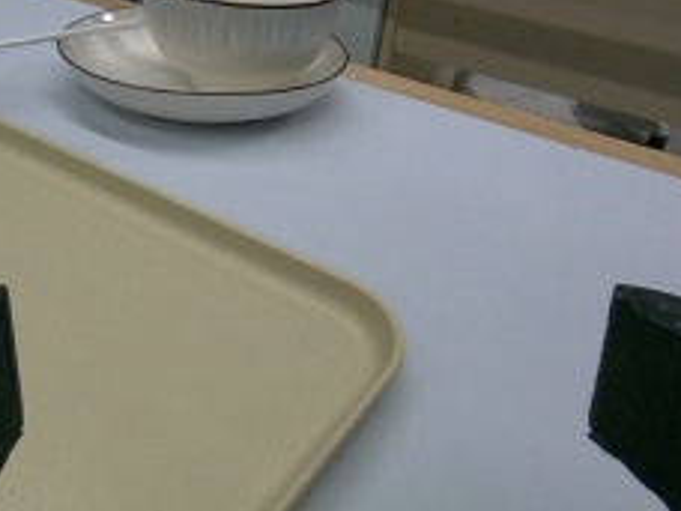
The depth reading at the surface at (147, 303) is 23.3 cm.
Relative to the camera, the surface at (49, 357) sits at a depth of 20.4 cm.
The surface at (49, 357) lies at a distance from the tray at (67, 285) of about 3.8 cm.
